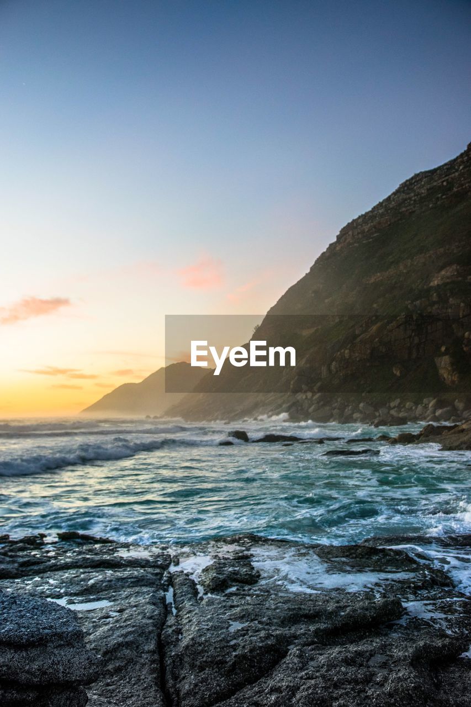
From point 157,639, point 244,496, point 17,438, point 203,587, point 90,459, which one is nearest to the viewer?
point 157,639

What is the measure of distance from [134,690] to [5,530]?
8.19m

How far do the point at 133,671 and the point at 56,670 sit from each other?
1001mm

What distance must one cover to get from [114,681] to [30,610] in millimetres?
971

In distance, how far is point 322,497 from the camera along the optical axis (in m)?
13.2

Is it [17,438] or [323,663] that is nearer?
[323,663]

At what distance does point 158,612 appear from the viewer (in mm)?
5094

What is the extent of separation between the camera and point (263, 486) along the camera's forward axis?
51.9 feet

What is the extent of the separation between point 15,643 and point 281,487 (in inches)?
502

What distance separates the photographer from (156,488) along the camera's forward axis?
16.1 m

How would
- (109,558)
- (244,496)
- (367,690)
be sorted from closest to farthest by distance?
(367,690)
(109,558)
(244,496)

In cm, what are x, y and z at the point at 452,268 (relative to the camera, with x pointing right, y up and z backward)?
(3863, 1509, -7494)

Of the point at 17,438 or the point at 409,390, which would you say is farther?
the point at 409,390

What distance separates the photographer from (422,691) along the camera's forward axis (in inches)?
129

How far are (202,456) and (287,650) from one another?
25984 millimetres

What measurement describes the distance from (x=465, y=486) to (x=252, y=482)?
759cm

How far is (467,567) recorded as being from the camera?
671cm

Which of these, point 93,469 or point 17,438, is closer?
point 93,469

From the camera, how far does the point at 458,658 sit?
395 cm

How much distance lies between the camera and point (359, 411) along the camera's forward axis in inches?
2591

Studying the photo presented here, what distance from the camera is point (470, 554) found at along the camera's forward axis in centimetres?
736

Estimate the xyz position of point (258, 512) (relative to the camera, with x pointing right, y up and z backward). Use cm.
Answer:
(64, -437, -1154)

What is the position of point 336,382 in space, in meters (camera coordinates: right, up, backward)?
(18.15, -5.21, -75.62)
